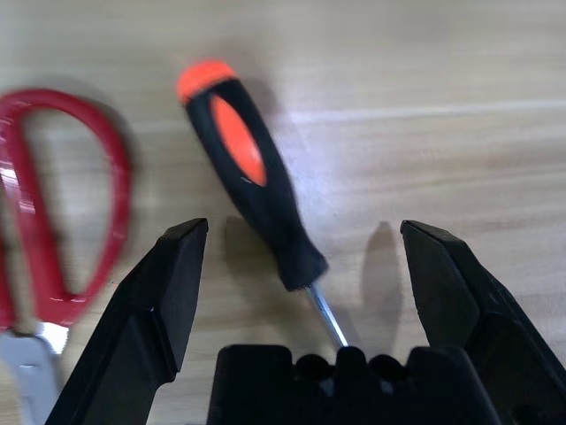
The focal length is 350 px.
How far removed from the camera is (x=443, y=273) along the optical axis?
0.095 meters

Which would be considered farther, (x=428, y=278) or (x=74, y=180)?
(x=74, y=180)

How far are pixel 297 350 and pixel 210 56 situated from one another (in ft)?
0.388

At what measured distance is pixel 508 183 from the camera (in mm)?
139

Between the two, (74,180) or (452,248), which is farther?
(74,180)

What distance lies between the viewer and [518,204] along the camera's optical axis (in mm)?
139

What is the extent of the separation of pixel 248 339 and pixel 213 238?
41 mm

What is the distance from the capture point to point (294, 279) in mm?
124

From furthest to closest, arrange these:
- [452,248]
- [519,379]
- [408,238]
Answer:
1. [408,238]
2. [452,248]
3. [519,379]

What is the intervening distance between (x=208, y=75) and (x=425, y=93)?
8.4 centimetres

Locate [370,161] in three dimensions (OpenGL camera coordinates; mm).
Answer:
(35, 20, -136)

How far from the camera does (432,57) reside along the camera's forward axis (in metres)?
0.136

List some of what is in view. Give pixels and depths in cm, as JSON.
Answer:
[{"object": "slim screwdriver", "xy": [256, 190], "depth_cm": 11.6}]

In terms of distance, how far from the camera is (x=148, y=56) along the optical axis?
0.430ft

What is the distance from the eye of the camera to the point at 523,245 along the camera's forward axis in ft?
0.458

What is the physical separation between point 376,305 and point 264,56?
0.106 metres

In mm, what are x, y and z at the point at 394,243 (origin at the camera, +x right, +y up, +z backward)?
(44, -12, -137)

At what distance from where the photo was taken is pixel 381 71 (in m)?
0.136
